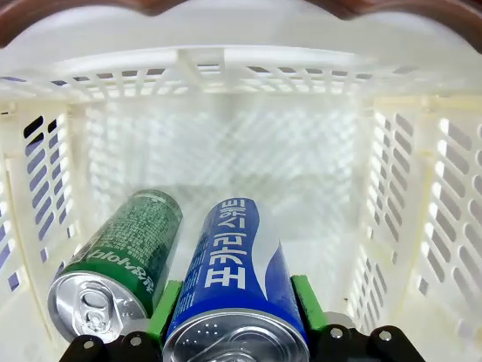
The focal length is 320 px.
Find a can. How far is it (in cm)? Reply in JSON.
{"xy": [236, 344], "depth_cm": 10.0}
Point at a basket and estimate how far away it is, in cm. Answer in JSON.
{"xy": [370, 130], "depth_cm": 22.8}
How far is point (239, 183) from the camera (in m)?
0.24
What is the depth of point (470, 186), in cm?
11.6
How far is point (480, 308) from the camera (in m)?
0.10
